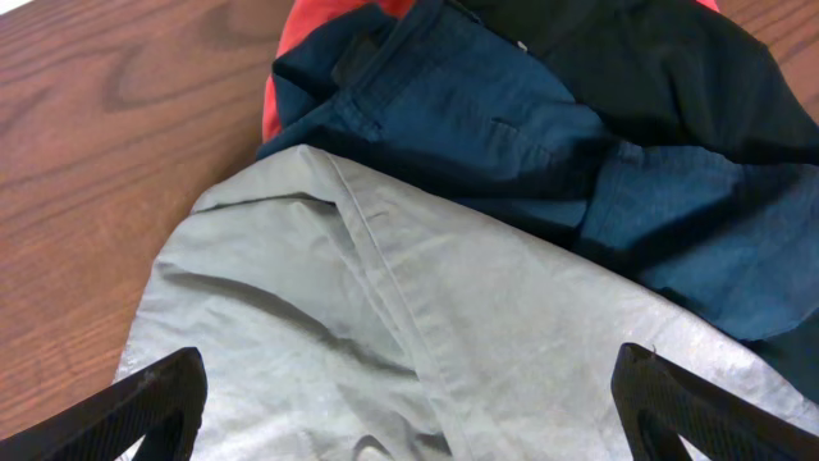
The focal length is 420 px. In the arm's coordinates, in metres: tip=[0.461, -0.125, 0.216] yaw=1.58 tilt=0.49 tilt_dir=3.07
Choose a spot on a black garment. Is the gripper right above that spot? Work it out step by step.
Black garment: at (678, 78)
Going straight down, the gripper lands at: (396, 309)
Error right in the image ~ 0.218 m
Error up in the image ~ 0.167 m
Image right, in the arm's axes = (cos(yaw), sin(yaw)) = (cos(1.58), sin(1.58)) = (-0.009, 1.000)
Image up, in the arm's axes = (-sin(yaw), cos(yaw)) = (-1.000, -0.009)
Move = error right * image right + error up * image up = 0.218 * (-0.009, 1.000) + 0.167 * (-1.000, -0.009) = (-0.169, 0.216) m
New position = tip + move = (0.461, -0.125) + (-0.169, 0.216) = (0.292, 0.091) m
Length of the move = sqrt((-0.169)**2 + 0.216**2) = 0.274 m
Lined up (within 0.02 m)? 0.274 >= 0.02, so no
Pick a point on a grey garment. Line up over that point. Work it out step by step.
Grey garment: at (407, 334)
Going straight down, the gripper lands at: (396, 309)
Error right in the image ~ 0.006 m
Error up in the image ~ -0.014 m
Image right, in the arm's axes = (cos(yaw), sin(yaw)) = (cos(1.58), sin(1.58)) = (-0.009, 1.000)
Image up, in the arm's axes = (-sin(yaw), cos(yaw)) = (-1.000, -0.009)
Move = error right * image right + error up * image up = 0.006 * (-0.009, 1.000) + (-0.014) * (-1.000, -0.009) = (0.014, 0.006) m
New position = tip + move = (0.461, -0.125) + (0.014, 0.006) = (0.475, -0.119) m
Length of the move = sqrt(0.014**2 + 0.006**2) = 0.015 m
Lined up already (within 0.02 m)? 0.015 < 0.02, so yes
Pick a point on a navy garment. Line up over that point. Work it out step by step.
Navy garment: at (413, 95)
Going straight down, the gripper lands at: (396, 309)
Error right in the image ~ 0.010 m
Error up in the image ~ 0.131 m
Image right, in the arm's axes = (cos(yaw), sin(yaw)) = (cos(1.58), sin(1.58)) = (-0.009, 1.000)
Image up, in the arm's axes = (-sin(yaw), cos(yaw)) = (-1.000, -0.009)
Move = error right * image right + error up * image up = 0.010 * (-0.009, 1.000) + 0.131 * (-1.000, -0.009) = (-0.131, 0.009) m
New position = tip + move = (0.461, -0.125) + (-0.131, 0.009) = (0.330, -0.116) m
Length of the move = sqrt((-0.131)**2 + 0.009**2) = 0.131 m
Lined up already (within 0.02 m)? 0.131 >= 0.02, so no
